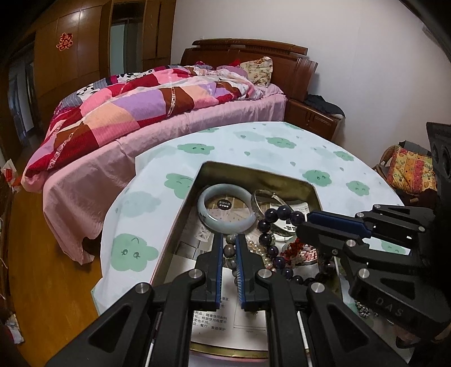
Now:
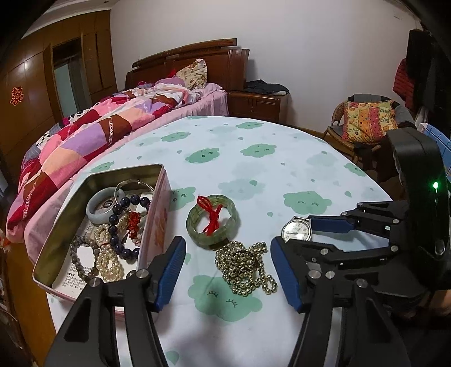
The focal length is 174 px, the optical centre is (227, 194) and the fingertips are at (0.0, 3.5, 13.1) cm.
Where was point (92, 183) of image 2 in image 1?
[206, 172]
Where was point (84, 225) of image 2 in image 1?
[192, 227]
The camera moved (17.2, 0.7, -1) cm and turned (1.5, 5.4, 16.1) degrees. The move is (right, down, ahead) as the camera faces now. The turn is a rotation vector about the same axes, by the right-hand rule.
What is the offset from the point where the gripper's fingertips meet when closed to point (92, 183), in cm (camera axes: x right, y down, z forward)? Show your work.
Same point in image 1: (206, 172)
Lens distortion: too large to triangulate
Estimated depth ~ 22.3 cm
Right of the camera ~ -22.5 cm
Down from the camera ~ -1.9 cm
Offset = (right, down, depth) - fingertips = (-22.5, -1.9, 22.3) - (0.0, 3.5, 13.1) = (-22.5, -5.4, 9.2) cm
Is that point where the fingertips would close? no
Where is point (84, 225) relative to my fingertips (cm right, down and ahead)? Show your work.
Same point in image 1: (192, 227)
Lens distortion: too large to triangulate
Estimated depth ~ 19.3 cm
Right of the camera ~ -21.7 cm
Down from the camera ~ 4.6 cm
Offset = (right, down, depth) - fingertips = (-21.7, 4.6, 19.3) - (0.0, 3.5, 13.1) = (-21.7, 1.1, 6.2) cm
Is that point where the fingertips would close? no
